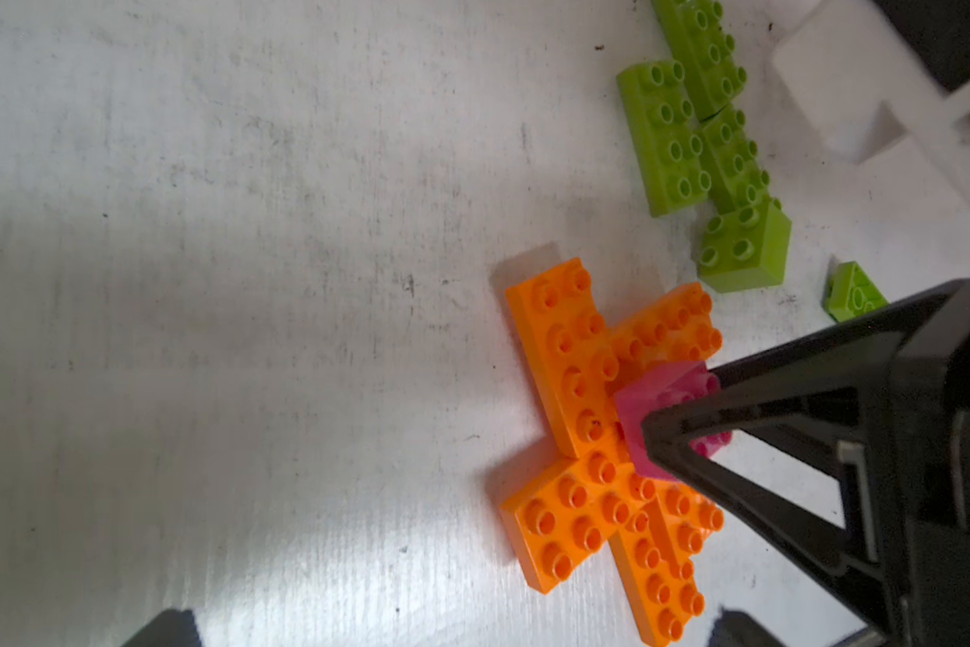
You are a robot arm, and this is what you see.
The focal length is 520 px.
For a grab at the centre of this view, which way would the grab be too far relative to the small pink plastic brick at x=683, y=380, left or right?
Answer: left
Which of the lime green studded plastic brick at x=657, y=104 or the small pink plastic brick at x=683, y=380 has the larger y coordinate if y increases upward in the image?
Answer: the lime green studded plastic brick
